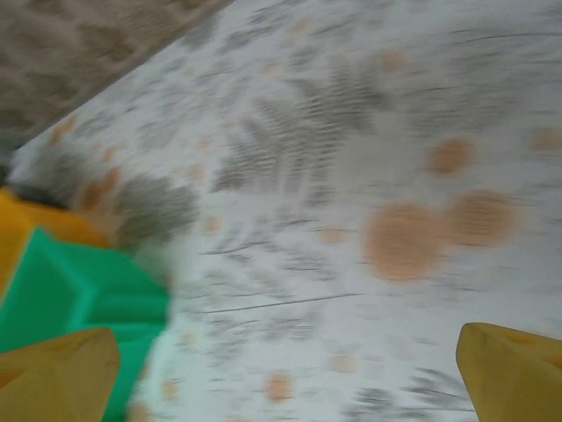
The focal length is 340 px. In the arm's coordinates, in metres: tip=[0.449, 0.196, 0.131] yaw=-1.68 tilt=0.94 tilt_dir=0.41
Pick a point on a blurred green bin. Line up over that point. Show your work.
Blurred green bin: pixel (71, 281)
Going straight down, the gripper lands at: (405, 334)
Gap right in the picture: about -0.200 m
Gap up in the picture: about 0.036 m
Picture right, in the arm's axes = (cos(yaw), sin(yaw)) = (cos(-1.68), sin(-1.68)) = (-0.109, -0.994)
Picture up, in the arm's axes = (-sin(yaw), cos(yaw)) = (0.994, -0.109)
Move = gap right * picture right + gap up * picture up = -0.200 * (-0.109, -0.994) + 0.036 * (0.994, -0.109) = (0.058, 0.195) m
New position = tip + move = (0.449, 0.196) + (0.058, 0.195) = (0.507, 0.391) m
Distance to move = sqrt(0.058^2 + 0.195^2) = 0.203 m
Lined up before the move (within 0.02 m)? 0.203 >= 0.02, so no
